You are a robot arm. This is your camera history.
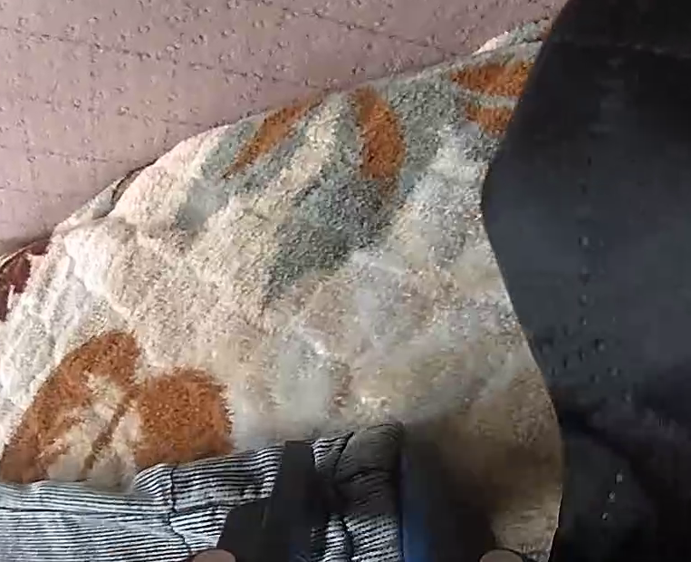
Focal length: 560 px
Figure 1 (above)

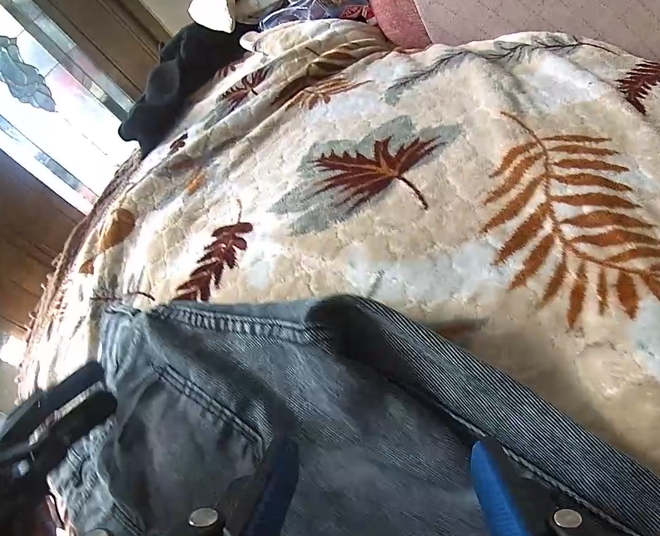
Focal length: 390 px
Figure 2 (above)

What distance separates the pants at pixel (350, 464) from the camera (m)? From where the picture was taken, the pants at pixel (350, 464) are about 0.16m away.
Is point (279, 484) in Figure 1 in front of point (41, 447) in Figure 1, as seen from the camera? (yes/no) yes
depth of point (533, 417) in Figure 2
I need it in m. The depth of point (533, 417) in Figure 2 is 0.14m.
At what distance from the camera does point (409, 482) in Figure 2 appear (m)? The camera sees point (409, 482) in Figure 2 at a depth of 0.14m.
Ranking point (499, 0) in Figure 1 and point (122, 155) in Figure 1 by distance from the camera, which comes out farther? Of point (499, 0) in Figure 1 and point (122, 155) in Figure 1, the more distant from the viewpoint is point (122, 155) in Figure 1.
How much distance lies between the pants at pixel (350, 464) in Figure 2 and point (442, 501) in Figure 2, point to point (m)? The real-world distance between the pants at pixel (350, 464) in Figure 2 and point (442, 501) in Figure 2 is approximately 0.04m.
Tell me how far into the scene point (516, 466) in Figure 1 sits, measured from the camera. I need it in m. Point (516, 466) in Figure 1 has a depth from the camera of 0.11m.
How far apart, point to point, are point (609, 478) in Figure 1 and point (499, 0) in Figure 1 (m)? The straight-line distance between point (609, 478) in Figure 1 and point (499, 0) in Figure 1 is 0.15m.
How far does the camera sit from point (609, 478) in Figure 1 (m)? The distance between the camera and point (609, 478) in Figure 1 comes out to 0.07m.
